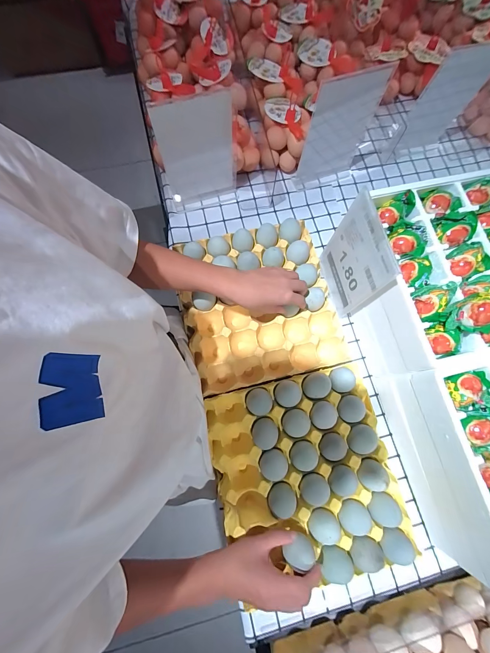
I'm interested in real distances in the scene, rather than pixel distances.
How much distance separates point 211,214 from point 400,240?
1.309 feet

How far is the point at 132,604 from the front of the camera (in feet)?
1.00

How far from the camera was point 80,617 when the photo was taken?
0.21m

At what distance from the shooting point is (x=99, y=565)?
185mm

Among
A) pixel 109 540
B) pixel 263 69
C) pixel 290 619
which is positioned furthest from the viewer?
pixel 263 69

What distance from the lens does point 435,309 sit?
1.322 feet

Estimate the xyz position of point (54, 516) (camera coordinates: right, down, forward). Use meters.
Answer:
(-0.120, 0.120, 0.168)

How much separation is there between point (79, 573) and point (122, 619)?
0.21 metres

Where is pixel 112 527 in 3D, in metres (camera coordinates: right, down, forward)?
(-0.099, 0.150, 0.200)

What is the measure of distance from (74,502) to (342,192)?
0.74m

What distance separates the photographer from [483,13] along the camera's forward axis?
70.8 cm

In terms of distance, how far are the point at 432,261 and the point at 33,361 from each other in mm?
517

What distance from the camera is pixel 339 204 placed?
0.65m

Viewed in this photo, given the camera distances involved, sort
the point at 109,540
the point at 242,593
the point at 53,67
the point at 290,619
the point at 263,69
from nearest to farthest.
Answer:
the point at 109,540 → the point at 242,593 → the point at 290,619 → the point at 263,69 → the point at 53,67

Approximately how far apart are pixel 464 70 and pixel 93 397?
104.1 cm

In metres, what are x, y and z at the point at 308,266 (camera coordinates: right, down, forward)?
(0.119, -0.112, 0.499)

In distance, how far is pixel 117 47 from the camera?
5.375ft

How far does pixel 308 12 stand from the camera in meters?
0.69

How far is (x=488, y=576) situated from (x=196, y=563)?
1.283 feet

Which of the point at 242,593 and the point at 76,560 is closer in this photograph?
the point at 76,560

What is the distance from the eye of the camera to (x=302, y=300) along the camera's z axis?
1.452 ft

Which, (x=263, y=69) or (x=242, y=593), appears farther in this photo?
(x=263, y=69)

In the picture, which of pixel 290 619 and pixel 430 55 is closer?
pixel 290 619
